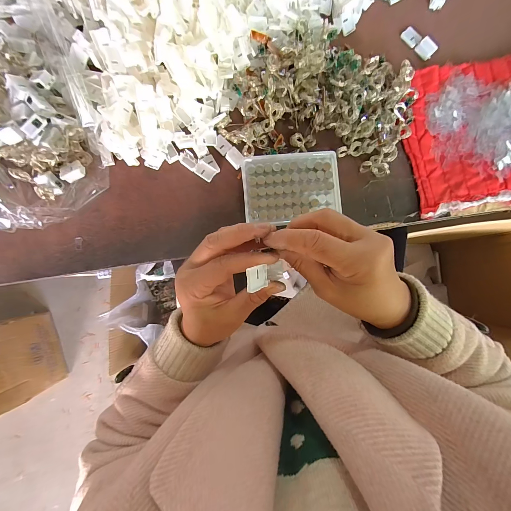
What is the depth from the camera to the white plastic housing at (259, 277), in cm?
20.9
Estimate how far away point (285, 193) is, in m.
0.345
